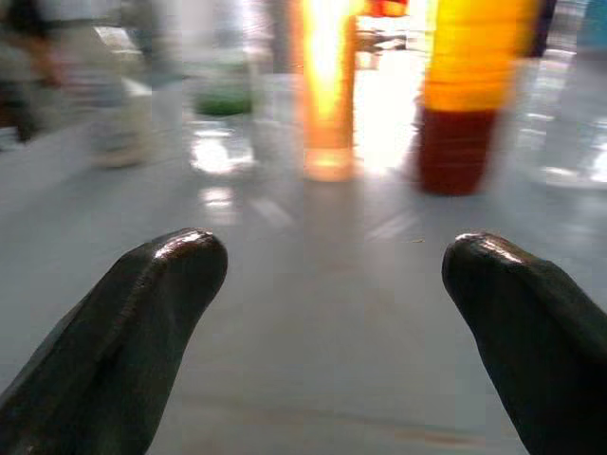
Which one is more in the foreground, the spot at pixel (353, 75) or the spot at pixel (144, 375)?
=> Closer: the spot at pixel (144, 375)
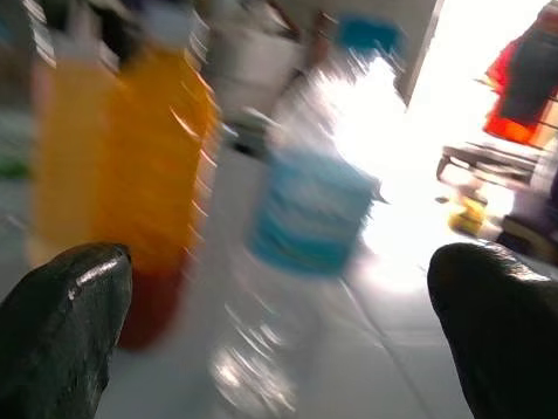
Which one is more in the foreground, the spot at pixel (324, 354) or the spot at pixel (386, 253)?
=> Closer: the spot at pixel (324, 354)
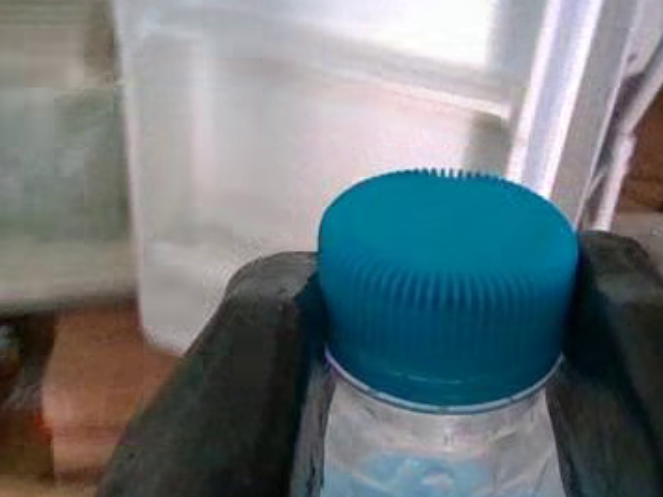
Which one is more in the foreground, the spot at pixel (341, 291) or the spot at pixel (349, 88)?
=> Closer: the spot at pixel (341, 291)
